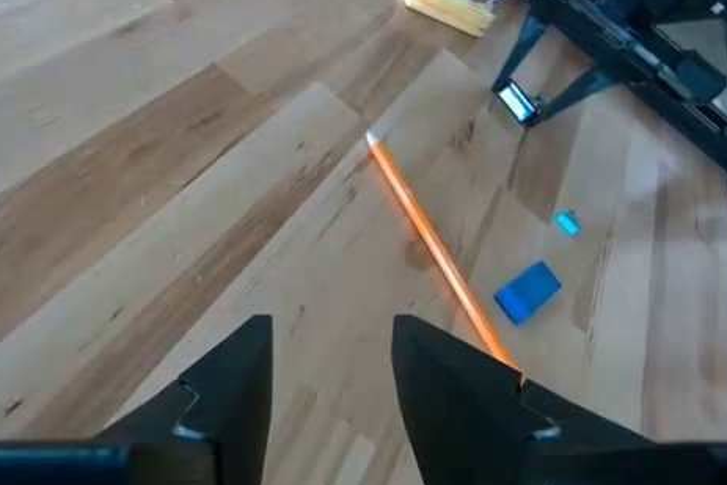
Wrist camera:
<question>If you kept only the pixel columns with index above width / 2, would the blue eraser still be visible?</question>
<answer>Yes.</answer>
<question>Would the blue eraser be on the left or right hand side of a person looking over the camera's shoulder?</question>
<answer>Right.</answer>
